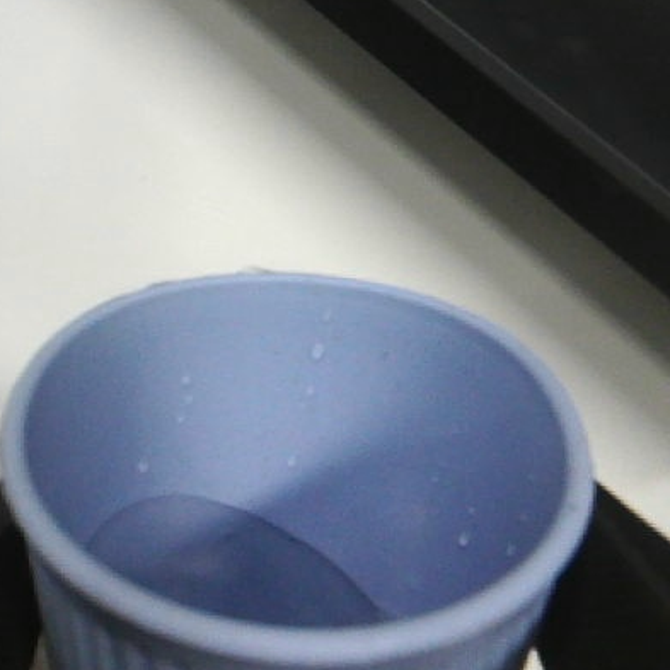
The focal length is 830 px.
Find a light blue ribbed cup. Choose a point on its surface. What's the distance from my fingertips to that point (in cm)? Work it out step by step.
Where the fingertips would meet: pixel (299, 531), depth ≈ 11.7 cm
Light blue ribbed cup: pixel (365, 416), depth ≈ 15.3 cm
Ahead = object depth − fingertip depth = 15.3 − 11.7 = 3.6 cm
Right of the fingertips ≈ 1.2 cm
Down from the fingertips ≈ -1.1 cm
Straight-line distance = √(ahead² + right² + down²) = √(3.6² + 1.2² + (-1.1)²) = 4.0 cm
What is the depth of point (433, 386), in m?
0.14
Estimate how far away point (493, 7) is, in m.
0.28
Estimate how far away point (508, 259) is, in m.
0.34
